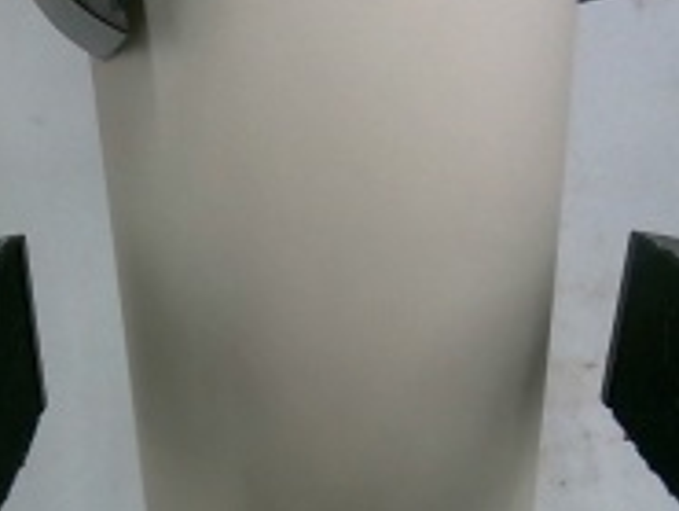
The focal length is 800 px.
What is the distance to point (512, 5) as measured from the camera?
3.73 inches

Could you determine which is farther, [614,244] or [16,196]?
[614,244]

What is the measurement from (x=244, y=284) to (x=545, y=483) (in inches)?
6.11

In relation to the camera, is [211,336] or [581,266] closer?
[211,336]

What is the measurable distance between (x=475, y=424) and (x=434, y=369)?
1.1 cm

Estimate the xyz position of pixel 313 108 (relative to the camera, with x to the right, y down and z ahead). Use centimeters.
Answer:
(-0.3, -1.6, 9.0)

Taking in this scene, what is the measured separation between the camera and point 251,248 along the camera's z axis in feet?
0.311

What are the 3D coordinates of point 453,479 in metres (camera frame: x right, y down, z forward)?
(0.015, 0.029, 0.104)

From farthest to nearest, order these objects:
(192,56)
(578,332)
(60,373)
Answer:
(578,332), (60,373), (192,56)

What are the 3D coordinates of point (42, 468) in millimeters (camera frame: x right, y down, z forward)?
(-74, 53, 188)

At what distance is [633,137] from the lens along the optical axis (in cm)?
28.0

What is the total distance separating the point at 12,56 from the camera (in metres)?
0.232

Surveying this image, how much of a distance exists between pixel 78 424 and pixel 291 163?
13.0 cm

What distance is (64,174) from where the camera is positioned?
22.1cm

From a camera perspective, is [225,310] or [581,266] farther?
[581,266]

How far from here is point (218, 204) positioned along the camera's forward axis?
95 mm

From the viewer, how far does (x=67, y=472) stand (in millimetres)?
189

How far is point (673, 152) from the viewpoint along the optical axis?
282 mm

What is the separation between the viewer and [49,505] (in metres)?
0.185

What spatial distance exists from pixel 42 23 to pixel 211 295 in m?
0.176

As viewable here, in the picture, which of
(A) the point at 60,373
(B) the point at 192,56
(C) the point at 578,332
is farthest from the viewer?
(C) the point at 578,332

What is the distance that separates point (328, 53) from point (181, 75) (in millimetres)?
17

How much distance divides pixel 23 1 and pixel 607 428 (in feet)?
0.702
